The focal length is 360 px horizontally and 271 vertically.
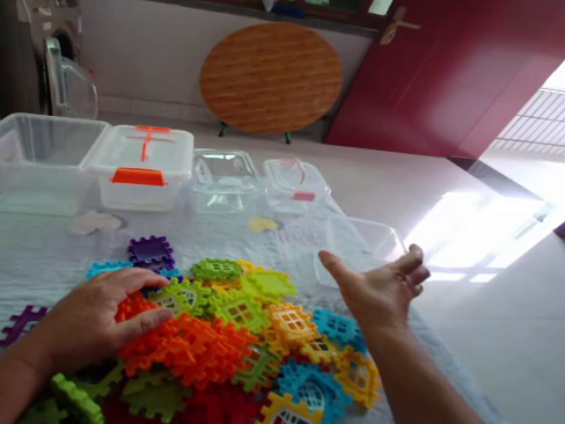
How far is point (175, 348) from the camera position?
335mm

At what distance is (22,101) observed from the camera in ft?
3.78

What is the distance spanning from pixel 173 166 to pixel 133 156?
0.07 meters

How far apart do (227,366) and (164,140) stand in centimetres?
43.8

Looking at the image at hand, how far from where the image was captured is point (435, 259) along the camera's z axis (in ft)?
12.32

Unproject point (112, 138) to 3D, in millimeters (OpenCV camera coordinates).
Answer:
(-284, -161, 550)

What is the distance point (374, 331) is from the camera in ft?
1.32

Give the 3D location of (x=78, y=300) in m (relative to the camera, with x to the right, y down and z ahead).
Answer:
(-0.185, 0.106, 0.326)

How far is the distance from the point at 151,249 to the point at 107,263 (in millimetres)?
60

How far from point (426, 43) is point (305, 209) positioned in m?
1.85

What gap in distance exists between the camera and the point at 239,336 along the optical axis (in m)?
0.37

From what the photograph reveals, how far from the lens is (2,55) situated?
1026 mm

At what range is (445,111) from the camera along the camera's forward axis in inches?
93.76

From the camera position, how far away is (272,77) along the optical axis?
1841 millimetres

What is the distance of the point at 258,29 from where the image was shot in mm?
1660

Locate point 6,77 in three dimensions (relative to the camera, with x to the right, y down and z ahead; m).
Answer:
(-0.989, -0.629, 1.079)

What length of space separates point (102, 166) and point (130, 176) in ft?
0.14
